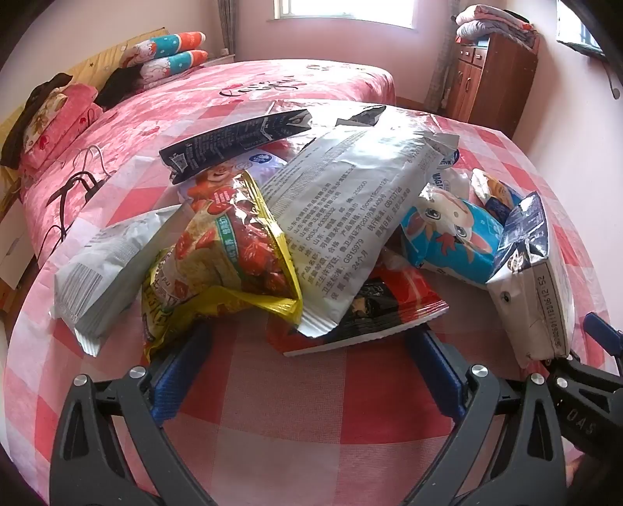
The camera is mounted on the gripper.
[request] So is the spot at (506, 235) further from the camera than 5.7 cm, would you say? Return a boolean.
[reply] true
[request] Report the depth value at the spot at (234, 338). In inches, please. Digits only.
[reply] 4.5
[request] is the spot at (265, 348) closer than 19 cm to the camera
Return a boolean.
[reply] true
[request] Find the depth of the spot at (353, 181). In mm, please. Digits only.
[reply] 108
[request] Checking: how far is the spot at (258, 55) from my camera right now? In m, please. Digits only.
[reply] 1.944
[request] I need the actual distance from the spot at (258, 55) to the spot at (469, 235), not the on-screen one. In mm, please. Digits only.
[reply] 2945
